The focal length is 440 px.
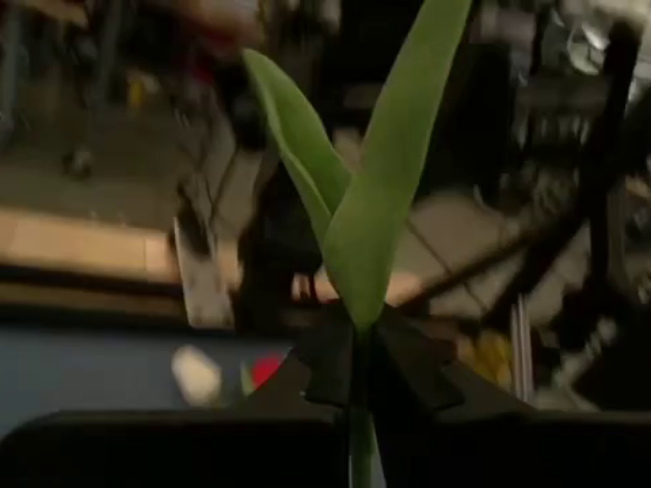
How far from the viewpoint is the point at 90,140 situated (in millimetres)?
2535

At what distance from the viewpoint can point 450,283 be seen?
558mm

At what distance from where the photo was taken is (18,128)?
231.6cm

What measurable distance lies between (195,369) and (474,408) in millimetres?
363

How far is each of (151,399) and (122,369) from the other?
40 mm

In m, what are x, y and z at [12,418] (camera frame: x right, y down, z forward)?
(-0.227, 0.127, 0.313)

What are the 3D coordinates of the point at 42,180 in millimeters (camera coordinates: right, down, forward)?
(-1304, -290, 2006)

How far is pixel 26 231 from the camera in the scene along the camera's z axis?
0.482 m

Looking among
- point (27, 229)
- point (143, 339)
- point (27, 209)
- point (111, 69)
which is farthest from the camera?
point (111, 69)

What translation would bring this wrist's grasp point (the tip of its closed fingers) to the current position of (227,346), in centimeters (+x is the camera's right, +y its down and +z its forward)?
(-11.3, 8.8, 35.1)

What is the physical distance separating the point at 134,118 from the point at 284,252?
7.975 ft

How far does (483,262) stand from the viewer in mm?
560

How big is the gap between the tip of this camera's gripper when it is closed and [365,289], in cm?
1.0

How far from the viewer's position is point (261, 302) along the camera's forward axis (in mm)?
479

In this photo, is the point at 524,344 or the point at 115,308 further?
the point at 524,344

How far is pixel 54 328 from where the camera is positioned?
0.392m

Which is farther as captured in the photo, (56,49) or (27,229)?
(56,49)

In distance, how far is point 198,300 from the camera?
47.2cm

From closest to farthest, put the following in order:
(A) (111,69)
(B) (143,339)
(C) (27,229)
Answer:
(B) (143,339) → (C) (27,229) → (A) (111,69)

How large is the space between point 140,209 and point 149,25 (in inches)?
38.49

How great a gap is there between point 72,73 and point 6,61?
79.9 centimetres

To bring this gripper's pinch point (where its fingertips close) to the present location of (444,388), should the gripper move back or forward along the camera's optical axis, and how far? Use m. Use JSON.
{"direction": "back", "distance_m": 0.046}

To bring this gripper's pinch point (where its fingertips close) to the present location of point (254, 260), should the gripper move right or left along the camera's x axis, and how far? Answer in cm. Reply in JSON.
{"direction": "left", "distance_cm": 8.3}

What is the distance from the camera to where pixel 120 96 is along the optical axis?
2374 millimetres

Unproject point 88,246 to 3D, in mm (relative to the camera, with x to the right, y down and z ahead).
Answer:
(-274, 2, 505)

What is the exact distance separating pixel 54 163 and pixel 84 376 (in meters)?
2.215
